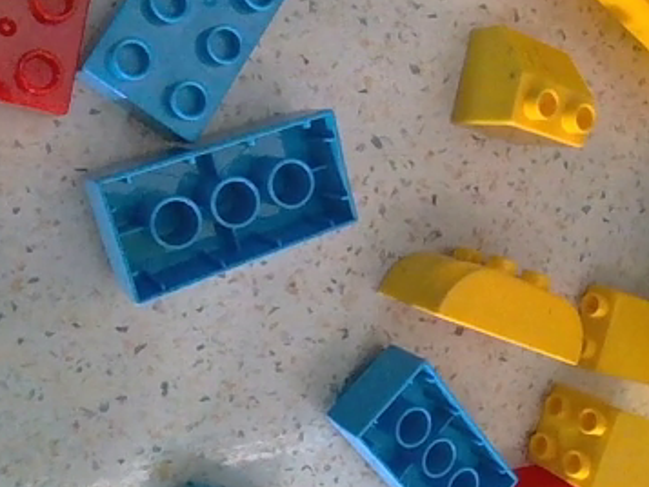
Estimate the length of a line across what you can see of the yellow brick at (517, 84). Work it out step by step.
Real size ≈ 4.1 cm
Edges: (462, 72), (591, 102)
Size in the image = sqrt((591 - 462)^2 + (102 - 72)^2) = 132 px
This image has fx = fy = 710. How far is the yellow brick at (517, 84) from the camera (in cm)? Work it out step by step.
Distance from the camera = focal length * real size / size in the image = 710 * 4.1 / 132 = 22.1 cm
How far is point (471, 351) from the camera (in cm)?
25.1
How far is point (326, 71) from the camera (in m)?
0.208
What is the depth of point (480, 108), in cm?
22.0
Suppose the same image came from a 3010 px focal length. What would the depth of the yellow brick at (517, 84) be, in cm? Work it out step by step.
Distance from the camera = focal length * real size / size in the image = 3010 * 4.1 / 132 = 93.5 cm
